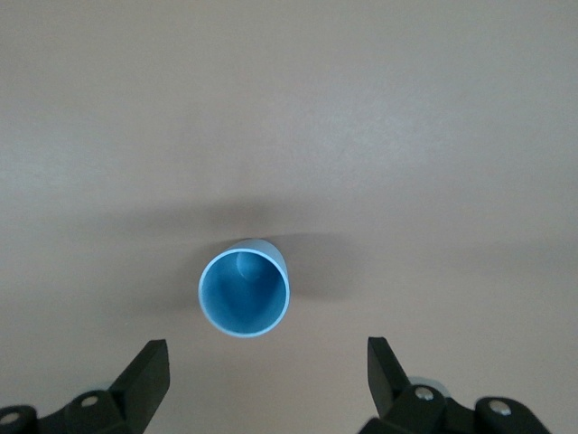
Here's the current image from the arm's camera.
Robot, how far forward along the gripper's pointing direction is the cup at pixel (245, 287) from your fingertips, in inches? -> approx. 8.7 inches
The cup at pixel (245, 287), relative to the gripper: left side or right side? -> left
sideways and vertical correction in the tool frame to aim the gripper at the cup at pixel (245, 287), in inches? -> left by 1.5 inches, down by 1.7 inches
